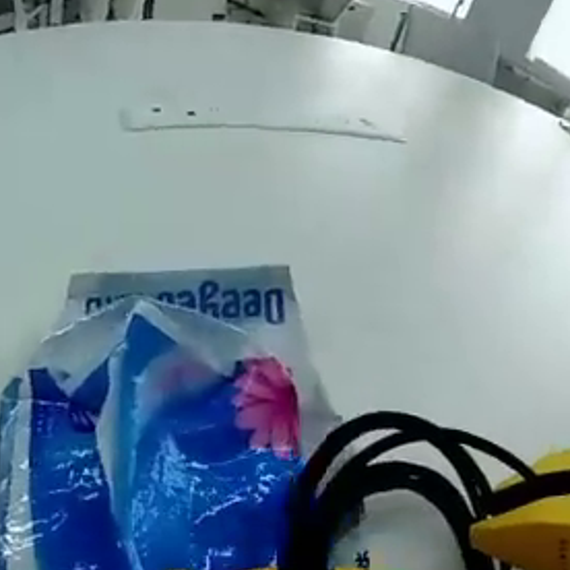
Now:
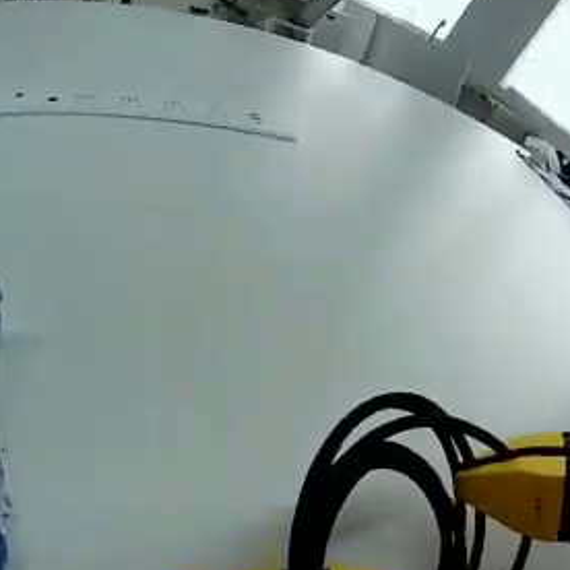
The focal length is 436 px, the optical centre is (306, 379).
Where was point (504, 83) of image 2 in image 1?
[531, 55]
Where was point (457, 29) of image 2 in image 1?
[475, 6]
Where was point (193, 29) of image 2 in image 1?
[260, 40]
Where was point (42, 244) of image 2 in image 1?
[266, 241]
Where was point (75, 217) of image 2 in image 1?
[281, 218]
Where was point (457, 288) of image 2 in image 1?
[561, 261]
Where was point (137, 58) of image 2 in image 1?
[235, 72]
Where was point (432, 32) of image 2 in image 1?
[452, 11]
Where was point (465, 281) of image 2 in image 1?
[565, 255]
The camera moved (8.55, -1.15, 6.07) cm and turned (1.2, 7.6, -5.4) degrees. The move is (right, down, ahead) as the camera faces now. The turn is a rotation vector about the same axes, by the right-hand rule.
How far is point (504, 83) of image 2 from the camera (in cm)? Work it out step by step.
In image 1: (531, 55)
Lens distortion: too large to triangulate
Depth ~ 203.0 cm
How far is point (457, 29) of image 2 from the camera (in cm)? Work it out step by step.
In image 1: (475, 6)
Lens distortion: too large to triangulate
Depth ~ 215.3 cm
